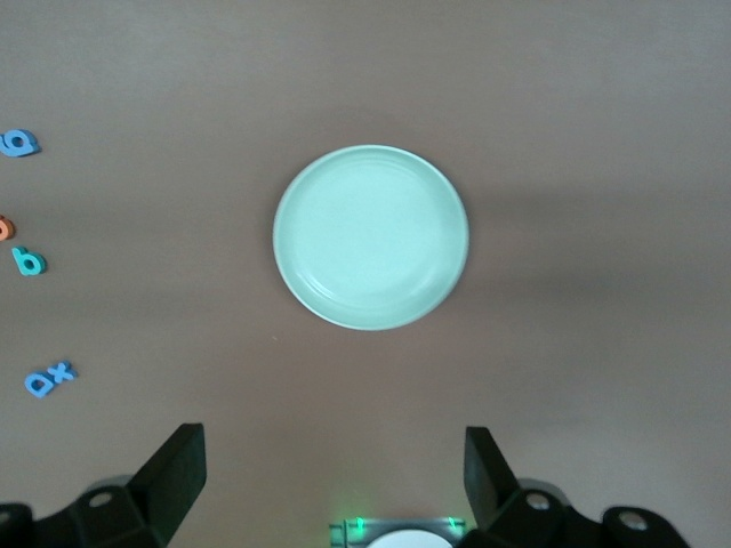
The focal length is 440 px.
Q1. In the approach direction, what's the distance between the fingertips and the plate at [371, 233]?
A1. 0.319 metres

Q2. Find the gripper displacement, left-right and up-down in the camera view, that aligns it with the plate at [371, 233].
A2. right by 0.017 metres, then up by 0.068 metres

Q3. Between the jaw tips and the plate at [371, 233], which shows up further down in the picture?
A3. the jaw tips

